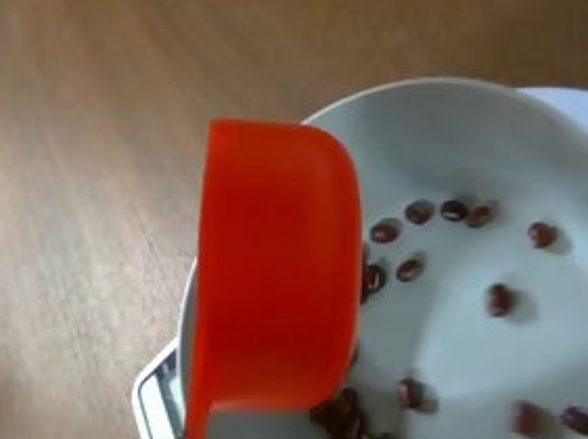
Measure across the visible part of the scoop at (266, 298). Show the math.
True size: about 2.4 cm
Edges: (197, 294), (356, 305)
Apparent size = sqrt((356 - 197)^2 + (305 - 294)^2) = 159 px
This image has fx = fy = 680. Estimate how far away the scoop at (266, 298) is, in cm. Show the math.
Distance = focal length * true size / apparent size = 680 * 2.4 / 159 = 10.3 cm
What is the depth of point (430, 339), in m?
0.194
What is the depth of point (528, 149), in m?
0.167
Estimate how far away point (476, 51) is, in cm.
26.6
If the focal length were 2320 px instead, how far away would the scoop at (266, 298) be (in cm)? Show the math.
Distance = focal length * true size / apparent size = 2320 * 2.4 / 159 = 35.0 cm
